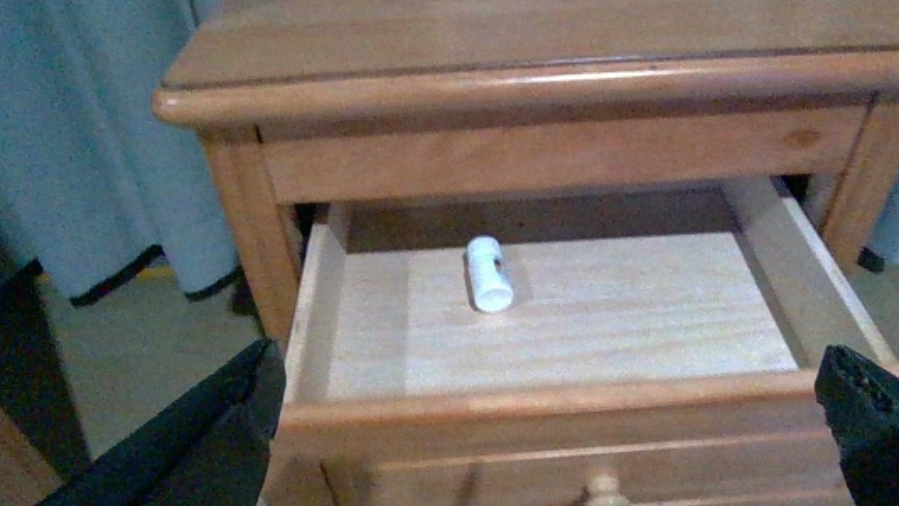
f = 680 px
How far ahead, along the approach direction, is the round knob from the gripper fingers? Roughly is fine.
approx. 164 millimetres

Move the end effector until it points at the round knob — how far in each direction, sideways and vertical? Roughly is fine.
57 millimetres right, 244 millimetres down

